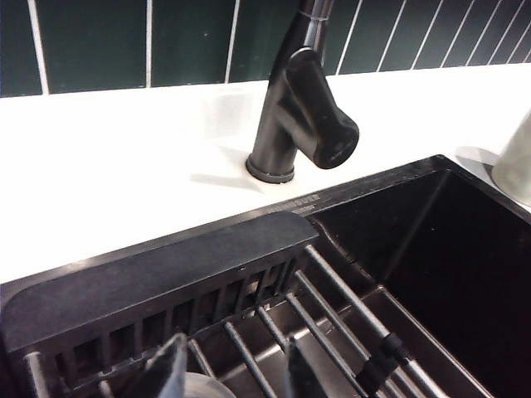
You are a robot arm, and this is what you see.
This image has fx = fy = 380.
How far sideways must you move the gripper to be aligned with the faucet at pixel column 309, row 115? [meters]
Best guess: 0.032 m right.
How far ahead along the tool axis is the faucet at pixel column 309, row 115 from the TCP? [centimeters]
I'd say 18.2 cm.
